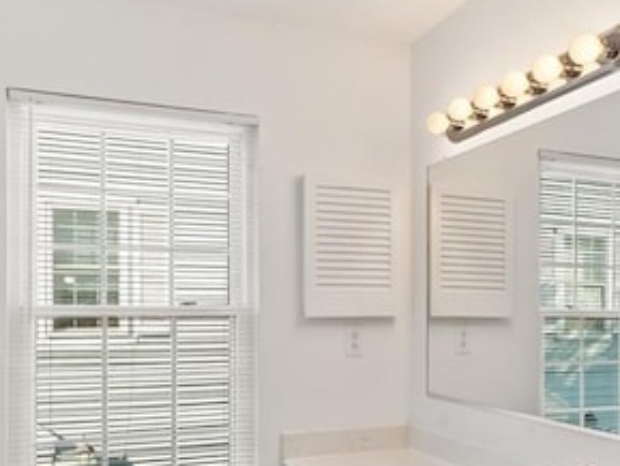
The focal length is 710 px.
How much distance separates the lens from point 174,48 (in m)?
2.71

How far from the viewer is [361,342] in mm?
2817

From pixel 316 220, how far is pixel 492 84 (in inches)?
31.7

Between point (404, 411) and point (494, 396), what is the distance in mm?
636

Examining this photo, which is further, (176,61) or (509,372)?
(176,61)

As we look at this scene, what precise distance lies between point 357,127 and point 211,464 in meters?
1.43

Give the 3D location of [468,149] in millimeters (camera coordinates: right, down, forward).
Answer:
(569, -293, 2538)

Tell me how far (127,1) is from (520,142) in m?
1.47

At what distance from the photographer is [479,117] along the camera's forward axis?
7.89 feet

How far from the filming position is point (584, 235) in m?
1.96

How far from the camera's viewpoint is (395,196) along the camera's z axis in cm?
287

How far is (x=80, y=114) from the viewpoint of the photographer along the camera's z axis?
261cm

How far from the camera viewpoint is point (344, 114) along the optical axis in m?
2.89

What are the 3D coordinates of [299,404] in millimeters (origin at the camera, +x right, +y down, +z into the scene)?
(-38, 666, 2718)

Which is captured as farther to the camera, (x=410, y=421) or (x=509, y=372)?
(x=410, y=421)

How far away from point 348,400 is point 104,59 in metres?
1.54

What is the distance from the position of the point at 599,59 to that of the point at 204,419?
71.4 inches

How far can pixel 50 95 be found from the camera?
2542 millimetres

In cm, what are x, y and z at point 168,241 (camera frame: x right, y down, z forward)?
(-51, 4, 267)

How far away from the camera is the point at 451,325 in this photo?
257 cm

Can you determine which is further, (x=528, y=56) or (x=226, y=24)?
(x=226, y=24)
